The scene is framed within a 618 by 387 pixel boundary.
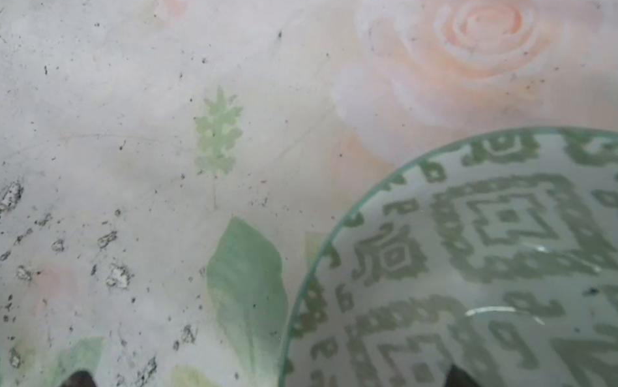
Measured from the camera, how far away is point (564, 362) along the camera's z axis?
5.61 inches

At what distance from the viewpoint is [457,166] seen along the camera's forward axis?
111mm

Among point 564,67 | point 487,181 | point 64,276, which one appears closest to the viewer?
point 487,181

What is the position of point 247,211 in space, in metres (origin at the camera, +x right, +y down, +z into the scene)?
(-0.025, 0.006, 0.173)

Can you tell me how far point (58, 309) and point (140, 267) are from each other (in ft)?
0.132

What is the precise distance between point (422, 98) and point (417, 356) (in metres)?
0.083

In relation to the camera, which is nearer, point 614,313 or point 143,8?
point 614,313

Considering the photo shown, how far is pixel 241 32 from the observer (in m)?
0.184

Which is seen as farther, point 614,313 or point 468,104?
point 468,104

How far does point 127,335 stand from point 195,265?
3.7 cm

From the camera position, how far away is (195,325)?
17.0 centimetres

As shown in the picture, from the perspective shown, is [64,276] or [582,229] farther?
[64,276]

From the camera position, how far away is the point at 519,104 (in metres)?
0.161

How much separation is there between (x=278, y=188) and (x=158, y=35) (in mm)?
90

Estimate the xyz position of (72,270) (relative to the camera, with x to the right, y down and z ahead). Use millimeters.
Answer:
(-102, 30, 182)

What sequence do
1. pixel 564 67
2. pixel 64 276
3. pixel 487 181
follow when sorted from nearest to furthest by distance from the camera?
pixel 487 181, pixel 564 67, pixel 64 276

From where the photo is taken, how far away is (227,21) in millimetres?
186

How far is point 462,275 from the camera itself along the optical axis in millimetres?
147

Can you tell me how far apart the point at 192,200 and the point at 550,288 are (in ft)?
0.415

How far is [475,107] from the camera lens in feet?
0.536

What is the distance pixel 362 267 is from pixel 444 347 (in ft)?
0.146

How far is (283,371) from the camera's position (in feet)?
0.354

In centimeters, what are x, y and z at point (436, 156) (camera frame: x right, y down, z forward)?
(3.0, -0.9, 10.9)
